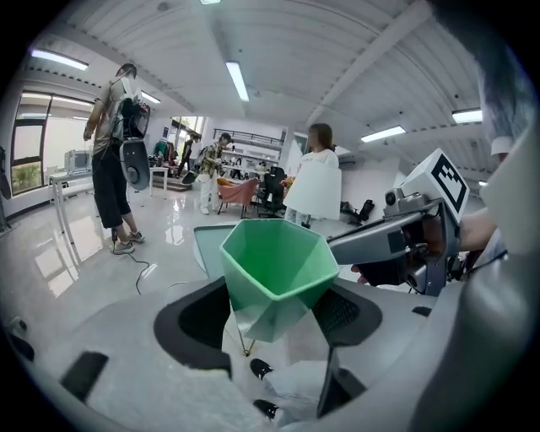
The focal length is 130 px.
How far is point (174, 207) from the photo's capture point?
2.286 metres

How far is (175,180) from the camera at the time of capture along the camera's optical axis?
148.58 inches

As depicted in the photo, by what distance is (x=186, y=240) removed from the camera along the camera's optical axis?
1450mm

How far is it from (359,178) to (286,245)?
6.213 meters

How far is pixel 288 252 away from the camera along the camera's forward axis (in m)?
0.096

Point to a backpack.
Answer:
[134,152]

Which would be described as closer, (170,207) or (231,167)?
(170,207)

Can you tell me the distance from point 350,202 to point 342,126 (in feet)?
11.159

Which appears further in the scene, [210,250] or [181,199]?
[181,199]

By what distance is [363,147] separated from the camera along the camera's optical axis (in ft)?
11.085

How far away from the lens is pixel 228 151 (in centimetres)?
333.3

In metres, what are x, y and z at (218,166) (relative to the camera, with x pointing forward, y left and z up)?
(2.224, 0.982, 0.929)

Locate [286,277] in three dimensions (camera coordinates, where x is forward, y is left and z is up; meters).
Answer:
(0.099, -0.013, -0.051)

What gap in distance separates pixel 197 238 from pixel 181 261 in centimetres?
96.6

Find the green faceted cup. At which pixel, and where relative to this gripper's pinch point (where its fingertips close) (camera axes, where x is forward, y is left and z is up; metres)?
(278, 265), offset (-0.010, 0.002, 0.013)

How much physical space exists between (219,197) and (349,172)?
19.099ft

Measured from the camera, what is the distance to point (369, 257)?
0.317 ft

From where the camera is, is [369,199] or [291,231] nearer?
[291,231]

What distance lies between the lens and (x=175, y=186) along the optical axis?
3.490m
